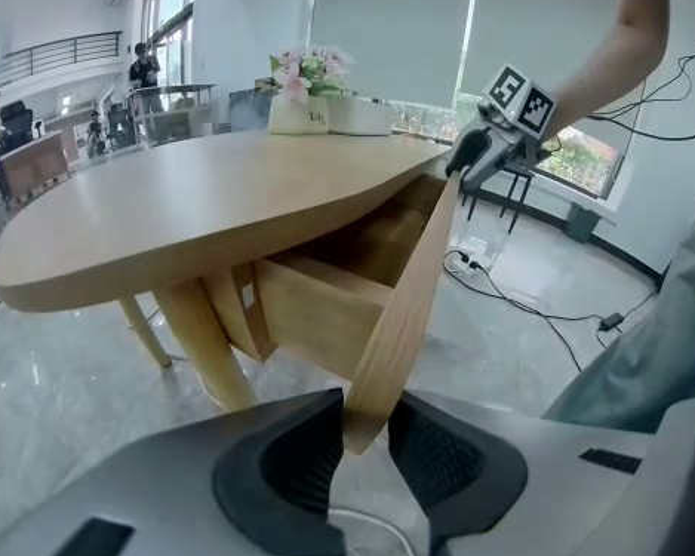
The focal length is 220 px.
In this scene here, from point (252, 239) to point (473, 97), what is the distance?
2.607 m

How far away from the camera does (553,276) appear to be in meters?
0.938

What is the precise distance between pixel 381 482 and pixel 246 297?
434 millimetres

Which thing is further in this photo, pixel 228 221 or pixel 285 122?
pixel 285 122

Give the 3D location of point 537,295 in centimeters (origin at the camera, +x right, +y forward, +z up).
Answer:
(83.2, 79.6, -7.5)

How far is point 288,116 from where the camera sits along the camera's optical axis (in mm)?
364

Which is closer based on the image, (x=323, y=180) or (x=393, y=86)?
(x=323, y=180)

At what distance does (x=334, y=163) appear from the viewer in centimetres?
16.8

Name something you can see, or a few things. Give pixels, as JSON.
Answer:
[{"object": "shallow plain-wood box", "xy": [325, 309]}]

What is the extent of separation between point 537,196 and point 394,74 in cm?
184.2

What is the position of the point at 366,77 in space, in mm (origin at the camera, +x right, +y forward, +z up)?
(177, 1933, 2147)

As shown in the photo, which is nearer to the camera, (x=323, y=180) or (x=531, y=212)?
(x=323, y=180)

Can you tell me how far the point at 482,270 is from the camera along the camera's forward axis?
901 mm

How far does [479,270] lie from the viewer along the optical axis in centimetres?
89.8

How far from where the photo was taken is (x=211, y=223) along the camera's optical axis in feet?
0.257

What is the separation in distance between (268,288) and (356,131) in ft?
1.567

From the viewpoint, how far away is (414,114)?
1.989 metres

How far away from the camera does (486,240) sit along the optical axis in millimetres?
1188
